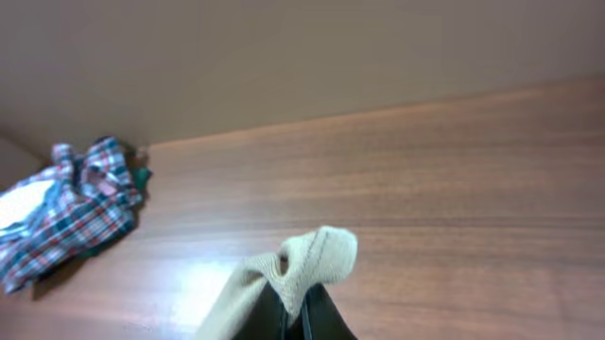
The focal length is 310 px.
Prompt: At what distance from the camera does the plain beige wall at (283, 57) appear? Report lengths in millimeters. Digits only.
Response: 484

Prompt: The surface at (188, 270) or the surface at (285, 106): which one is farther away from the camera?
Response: surface at (285, 106)

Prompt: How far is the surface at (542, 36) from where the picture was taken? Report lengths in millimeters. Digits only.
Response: 405

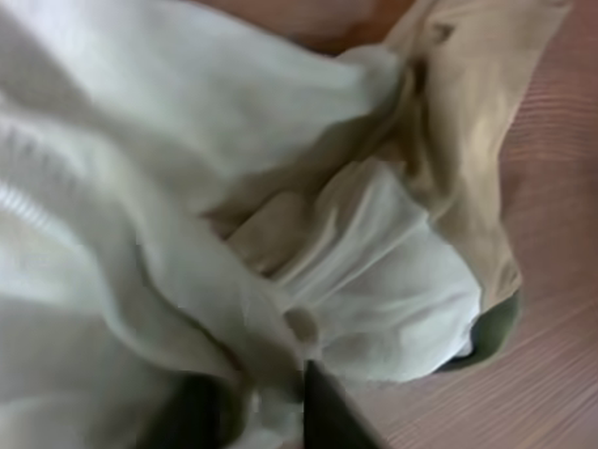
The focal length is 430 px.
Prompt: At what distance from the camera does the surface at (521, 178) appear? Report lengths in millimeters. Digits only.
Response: 230

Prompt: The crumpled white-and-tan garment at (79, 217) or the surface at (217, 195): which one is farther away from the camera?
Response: surface at (217, 195)

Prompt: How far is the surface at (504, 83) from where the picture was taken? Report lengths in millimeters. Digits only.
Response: 160

